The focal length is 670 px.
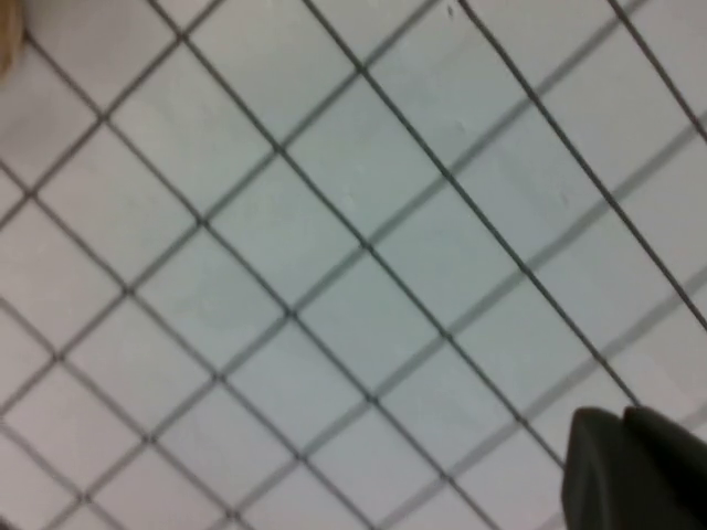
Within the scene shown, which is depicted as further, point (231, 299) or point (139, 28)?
point (231, 299)

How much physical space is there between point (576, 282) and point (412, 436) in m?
0.09

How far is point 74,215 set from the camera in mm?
255

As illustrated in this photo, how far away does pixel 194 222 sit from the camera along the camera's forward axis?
0.26 m

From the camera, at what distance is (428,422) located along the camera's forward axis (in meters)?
0.28

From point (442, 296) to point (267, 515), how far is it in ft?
0.41

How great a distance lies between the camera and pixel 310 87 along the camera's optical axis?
24.3 centimetres

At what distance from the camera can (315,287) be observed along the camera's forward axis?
0.27 metres

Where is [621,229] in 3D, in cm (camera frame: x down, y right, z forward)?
(-1.9, 10.4, 26.1)

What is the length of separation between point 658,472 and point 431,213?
0.568 ft

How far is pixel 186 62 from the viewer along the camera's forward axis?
9.42 inches

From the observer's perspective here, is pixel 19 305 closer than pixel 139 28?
No

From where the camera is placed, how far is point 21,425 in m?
0.28

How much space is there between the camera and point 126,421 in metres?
0.28

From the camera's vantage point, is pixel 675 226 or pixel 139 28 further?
pixel 675 226

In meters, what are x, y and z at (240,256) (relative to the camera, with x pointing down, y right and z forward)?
(-0.009, -0.043, 0.261)

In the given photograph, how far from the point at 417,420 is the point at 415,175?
10.4cm

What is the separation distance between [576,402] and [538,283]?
5.6cm

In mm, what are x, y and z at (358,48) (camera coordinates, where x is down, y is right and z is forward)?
(-83, 2, 240)

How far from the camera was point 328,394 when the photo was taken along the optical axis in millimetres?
280

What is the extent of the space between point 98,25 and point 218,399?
0.15 m
